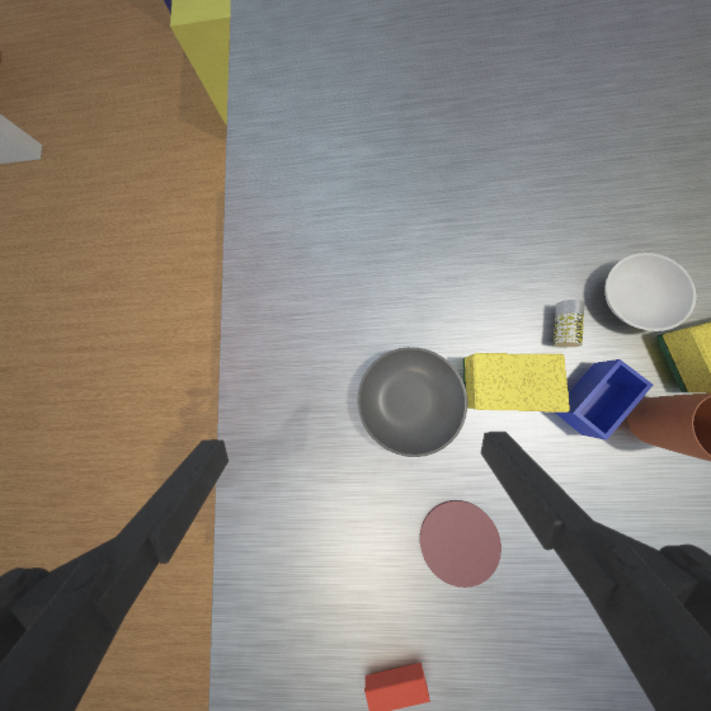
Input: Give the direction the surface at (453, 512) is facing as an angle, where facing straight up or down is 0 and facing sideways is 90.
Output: 0 degrees
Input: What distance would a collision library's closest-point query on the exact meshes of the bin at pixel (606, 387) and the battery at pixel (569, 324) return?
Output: 29 millimeters
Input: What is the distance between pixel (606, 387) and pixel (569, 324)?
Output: 86 millimeters
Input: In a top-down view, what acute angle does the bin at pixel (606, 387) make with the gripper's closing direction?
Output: 45 degrees
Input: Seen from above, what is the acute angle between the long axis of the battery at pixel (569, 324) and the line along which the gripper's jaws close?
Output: 79 degrees
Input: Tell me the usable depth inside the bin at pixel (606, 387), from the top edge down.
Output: 28 millimeters
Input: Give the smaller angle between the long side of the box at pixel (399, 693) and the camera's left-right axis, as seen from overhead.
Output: 15 degrees
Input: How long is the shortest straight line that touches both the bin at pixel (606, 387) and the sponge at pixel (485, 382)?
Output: 6 millimeters
